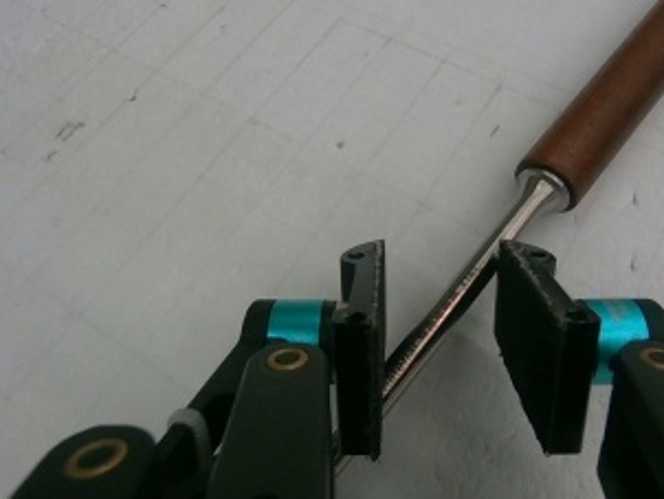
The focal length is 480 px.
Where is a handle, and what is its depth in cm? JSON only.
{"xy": [577, 148], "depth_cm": 11.4}
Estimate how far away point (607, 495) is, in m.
0.069
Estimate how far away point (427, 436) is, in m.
0.105
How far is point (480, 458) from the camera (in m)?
0.103
